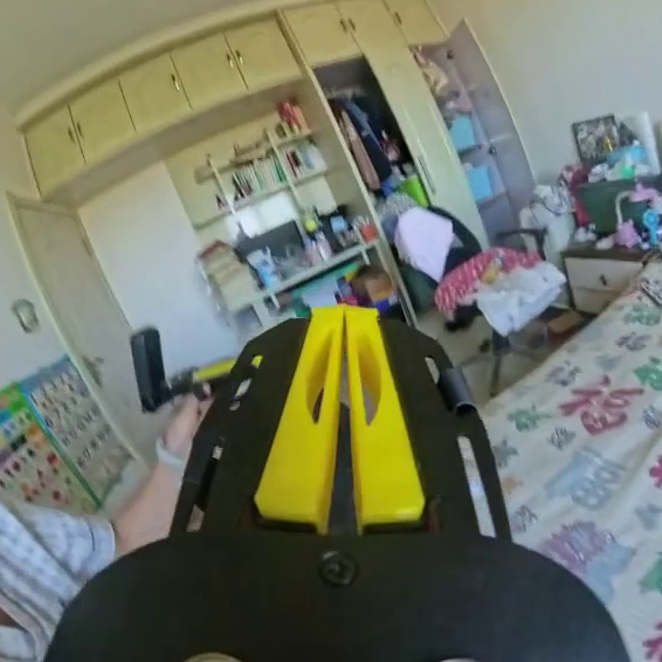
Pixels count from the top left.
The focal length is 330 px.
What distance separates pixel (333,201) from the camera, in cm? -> Approximately 245.0 cm
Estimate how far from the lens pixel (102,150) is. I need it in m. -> Approximately 1.541 m
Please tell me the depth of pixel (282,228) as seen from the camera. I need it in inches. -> Approximately 89.5 in
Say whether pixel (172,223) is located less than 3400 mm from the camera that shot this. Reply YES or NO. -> YES
